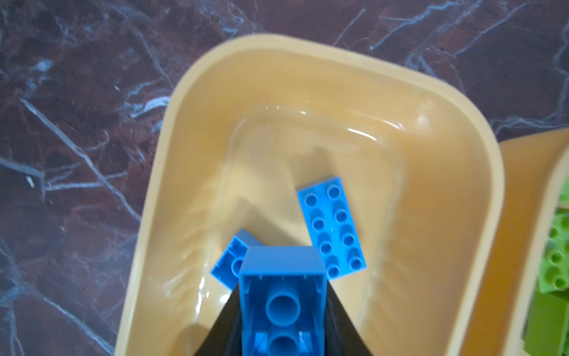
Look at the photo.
How far does the hand need to go straight ahead to be even with the blue studded plastic brick at (323, 200)? Answer in mm. No need to be exact.
Answer: 55 millimetres.
What side-to-side motion aligns the claw with the blue lego at (226, 268)? Answer in mm. No need to be exact.
Answer: 39 millimetres left.
to point at the blue studded plastic brick at (323, 200) how must the gripper move in left right and up down
Answer in mm. No need to be exact.
Answer: 29 millimetres right / 12 millimetres up.
How far is the blue lego at (226, 268) beyond where the jaws currently end, along the gripper axis? Answer in mm. No need to be exact.
Answer: 38 millimetres.
